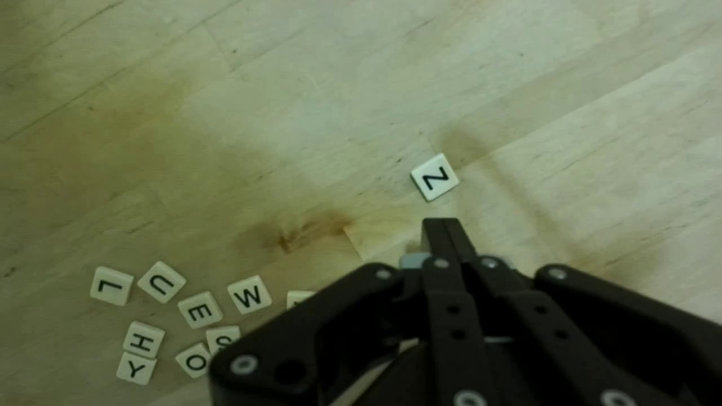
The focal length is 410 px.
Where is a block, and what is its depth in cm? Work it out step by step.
Location: (435, 176)
Endpoints: (418, 187), (451, 167)
Size in the image = √((451 − 418)² + (187 − 167)²) = 39 px
Actual size ≈ 1.9 cm
Depth = focal length × actual size / size in the image = 410 × 1.9 / 39 = 20.0 cm
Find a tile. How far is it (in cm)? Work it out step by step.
Location: (161, 282)
Endpoints: (148, 271), (175, 294)
Size in the image = √((175 − 148)² + (294 − 271)²) = 35 px
Actual size ≈ 1.9 cm
Depth = focal length × actual size / size in the image = 410 × 1.9 / 35 = 22.3 cm
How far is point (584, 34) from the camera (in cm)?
19.2
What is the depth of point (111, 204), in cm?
21.0
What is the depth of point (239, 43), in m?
0.19
